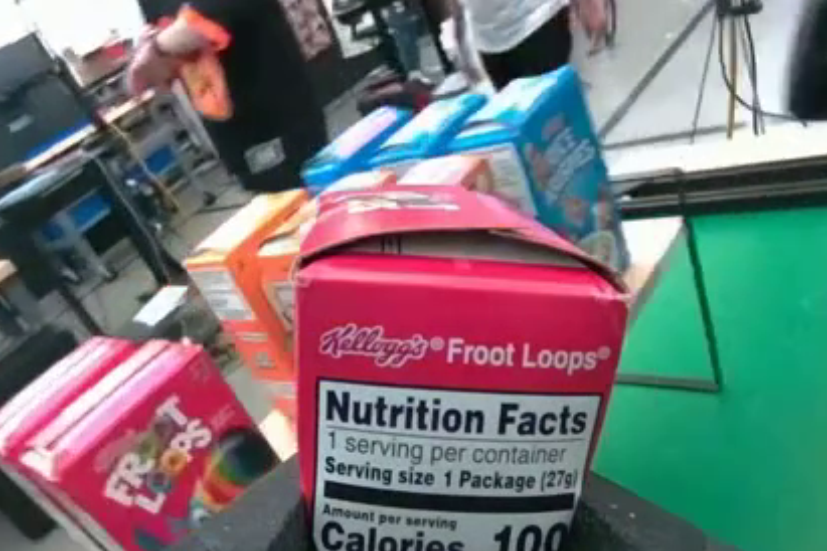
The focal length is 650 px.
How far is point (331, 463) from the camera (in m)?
0.086
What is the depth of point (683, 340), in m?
0.540
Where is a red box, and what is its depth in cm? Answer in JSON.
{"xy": [151, 451], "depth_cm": 24.8}
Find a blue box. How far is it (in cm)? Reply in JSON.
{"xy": [532, 135], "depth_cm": 31.6}
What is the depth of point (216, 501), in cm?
26.9
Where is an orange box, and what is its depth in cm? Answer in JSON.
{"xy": [455, 169], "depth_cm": 29.4}
